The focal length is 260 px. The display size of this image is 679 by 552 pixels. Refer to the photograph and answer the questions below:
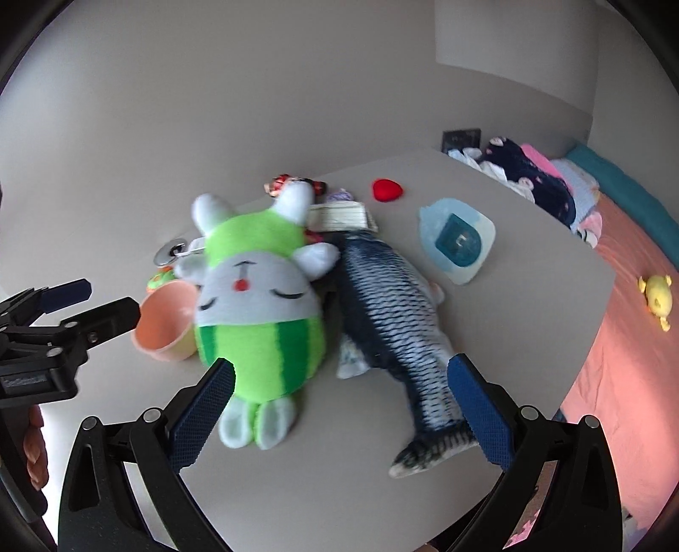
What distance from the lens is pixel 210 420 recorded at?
8.1 centimetres

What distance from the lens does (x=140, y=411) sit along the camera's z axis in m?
0.187

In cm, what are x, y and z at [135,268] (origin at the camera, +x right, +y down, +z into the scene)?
(-33.7, -2.7, 33.4)

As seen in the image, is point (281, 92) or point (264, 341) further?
point (281, 92)

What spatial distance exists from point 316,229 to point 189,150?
0.238 metres

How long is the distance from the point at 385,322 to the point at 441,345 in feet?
0.154

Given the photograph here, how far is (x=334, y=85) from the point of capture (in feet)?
1.122

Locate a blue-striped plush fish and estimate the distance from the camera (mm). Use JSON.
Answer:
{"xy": [390, 314], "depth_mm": 191}

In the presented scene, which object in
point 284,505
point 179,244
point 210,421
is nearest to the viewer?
point 210,421

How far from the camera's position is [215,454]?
167 millimetres

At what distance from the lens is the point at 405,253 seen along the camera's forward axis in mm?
300

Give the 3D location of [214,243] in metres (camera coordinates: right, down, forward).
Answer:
(-0.116, -0.040, 0.221)

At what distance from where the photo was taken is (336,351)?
22.8 centimetres

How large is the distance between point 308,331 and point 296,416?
0.075 meters

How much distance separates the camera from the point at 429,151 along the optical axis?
51.5cm

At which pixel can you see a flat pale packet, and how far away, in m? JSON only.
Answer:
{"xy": [341, 215], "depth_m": 0.281}

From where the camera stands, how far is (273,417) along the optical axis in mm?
173

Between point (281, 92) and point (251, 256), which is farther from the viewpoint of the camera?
point (281, 92)

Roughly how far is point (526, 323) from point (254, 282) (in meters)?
0.265
